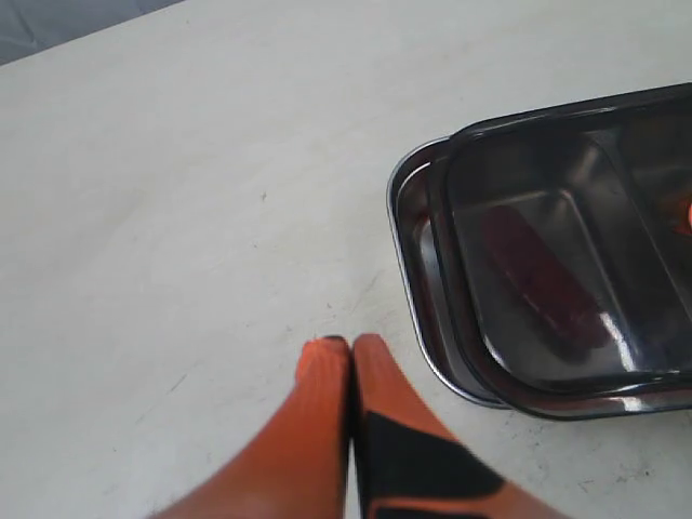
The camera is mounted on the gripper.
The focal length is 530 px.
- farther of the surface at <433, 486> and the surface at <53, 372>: The surface at <53, 372>.
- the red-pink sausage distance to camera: 30.4 cm.
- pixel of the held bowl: No held bowl in this image.
